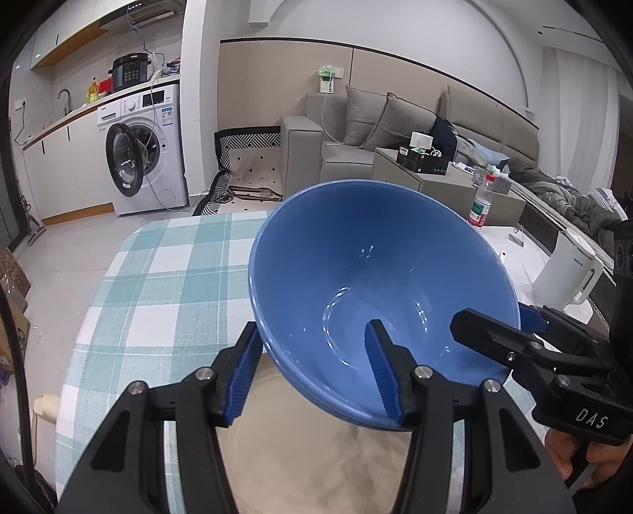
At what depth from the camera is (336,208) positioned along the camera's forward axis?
0.584ft

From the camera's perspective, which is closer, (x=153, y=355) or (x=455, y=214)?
(x=455, y=214)

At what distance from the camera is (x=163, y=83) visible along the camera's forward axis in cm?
92.3

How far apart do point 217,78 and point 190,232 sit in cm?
166.4

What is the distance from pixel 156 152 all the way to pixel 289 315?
61.28 inches

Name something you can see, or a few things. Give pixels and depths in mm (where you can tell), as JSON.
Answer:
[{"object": "white kettle", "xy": [569, 273]}, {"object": "water bottle", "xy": [480, 201]}, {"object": "beige plate", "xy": [316, 458], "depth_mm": 167}, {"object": "washing machine", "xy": [146, 150], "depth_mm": 1091}]

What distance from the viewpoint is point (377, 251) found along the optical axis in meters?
0.197

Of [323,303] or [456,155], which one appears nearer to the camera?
[323,303]

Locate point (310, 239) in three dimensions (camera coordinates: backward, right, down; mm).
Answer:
(-169, -3, -17)

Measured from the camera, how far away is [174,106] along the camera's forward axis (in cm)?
101.8

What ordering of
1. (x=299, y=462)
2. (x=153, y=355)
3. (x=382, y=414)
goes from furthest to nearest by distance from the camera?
(x=153, y=355)
(x=299, y=462)
(x=382, y=414)

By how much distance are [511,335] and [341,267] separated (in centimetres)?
13.3

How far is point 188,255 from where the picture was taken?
1.280 feet

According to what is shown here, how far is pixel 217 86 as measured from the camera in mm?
1394

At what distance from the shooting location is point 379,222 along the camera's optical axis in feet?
0.627

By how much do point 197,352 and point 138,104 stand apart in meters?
1.526

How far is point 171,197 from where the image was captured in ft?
4.451

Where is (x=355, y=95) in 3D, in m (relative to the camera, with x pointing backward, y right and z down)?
(-1.397, 0.292, -1.178)
